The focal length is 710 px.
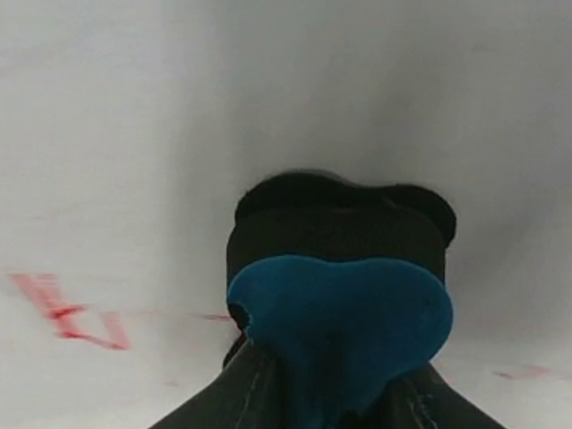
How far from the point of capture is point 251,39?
0.104 metres

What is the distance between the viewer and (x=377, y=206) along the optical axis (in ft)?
0.389

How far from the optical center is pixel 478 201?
0.124 meters

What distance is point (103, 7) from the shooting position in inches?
3.97

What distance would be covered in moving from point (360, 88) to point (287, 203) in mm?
24

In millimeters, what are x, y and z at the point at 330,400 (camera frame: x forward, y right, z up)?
(118, 8, -32)

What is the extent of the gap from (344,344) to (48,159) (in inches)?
2.28

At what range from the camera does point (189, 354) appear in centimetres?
16.2

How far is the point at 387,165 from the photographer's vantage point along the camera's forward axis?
119 mm

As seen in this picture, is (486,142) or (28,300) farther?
(28,300)

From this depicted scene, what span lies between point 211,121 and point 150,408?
0.092m

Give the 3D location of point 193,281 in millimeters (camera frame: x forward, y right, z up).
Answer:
(143, -18, -14)

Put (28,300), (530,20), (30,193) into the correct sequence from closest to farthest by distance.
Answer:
(530,20) < (30,193) < (28,300)

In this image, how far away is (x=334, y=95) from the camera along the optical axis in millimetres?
110

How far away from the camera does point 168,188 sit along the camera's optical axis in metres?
0.125

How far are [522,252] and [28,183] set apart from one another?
0.295ft

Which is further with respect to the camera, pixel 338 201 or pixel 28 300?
pixel 28 300

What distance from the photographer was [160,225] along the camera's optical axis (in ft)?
0.432

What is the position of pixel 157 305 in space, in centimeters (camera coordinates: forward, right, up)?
(15.0, -2.7, -1.9)

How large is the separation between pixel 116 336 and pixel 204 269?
0.108ft

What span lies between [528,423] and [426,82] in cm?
10.3

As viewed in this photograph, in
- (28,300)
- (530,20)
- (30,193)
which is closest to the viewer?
(530,20)
